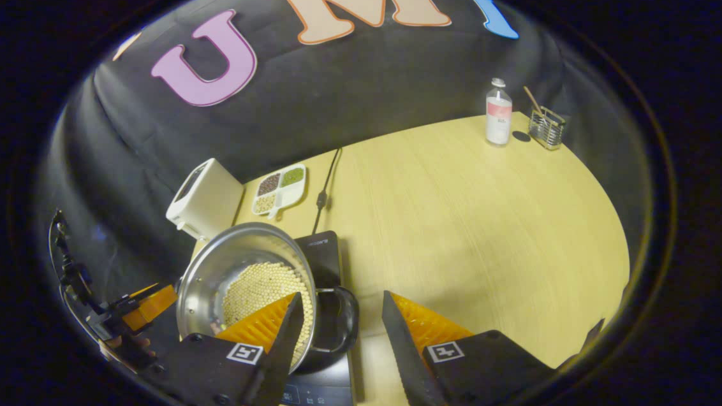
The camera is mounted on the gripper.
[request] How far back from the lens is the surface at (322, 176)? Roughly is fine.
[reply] About 45 cm.
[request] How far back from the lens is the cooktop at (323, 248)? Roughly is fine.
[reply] About 26 cm.
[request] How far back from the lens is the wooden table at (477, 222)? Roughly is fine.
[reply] About 27 cm.
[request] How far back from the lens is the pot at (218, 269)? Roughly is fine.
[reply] About 28 cm.
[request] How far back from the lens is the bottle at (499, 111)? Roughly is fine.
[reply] About 30 cm.
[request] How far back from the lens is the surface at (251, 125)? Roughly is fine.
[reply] About 46 cm.
